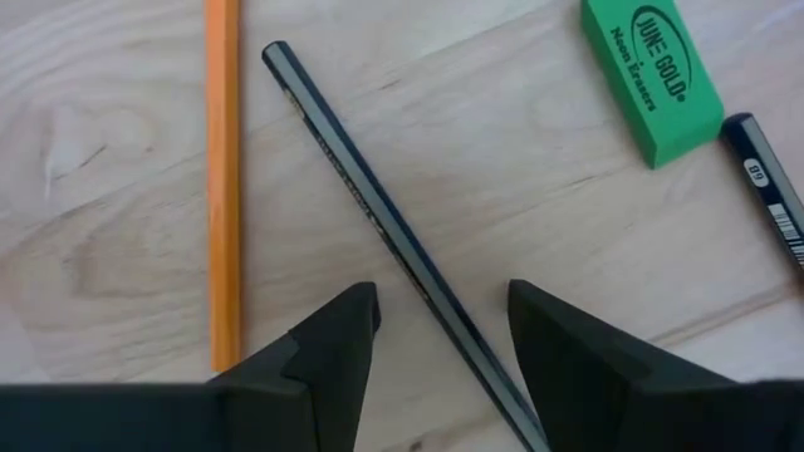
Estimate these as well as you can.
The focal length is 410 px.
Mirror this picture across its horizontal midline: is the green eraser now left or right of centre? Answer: Right
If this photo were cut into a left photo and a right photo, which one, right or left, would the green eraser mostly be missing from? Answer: Left
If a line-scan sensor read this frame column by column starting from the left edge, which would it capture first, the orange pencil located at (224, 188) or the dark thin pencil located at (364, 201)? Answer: The orange pencil
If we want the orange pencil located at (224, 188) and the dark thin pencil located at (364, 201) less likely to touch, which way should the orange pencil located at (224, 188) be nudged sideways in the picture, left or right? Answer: Left
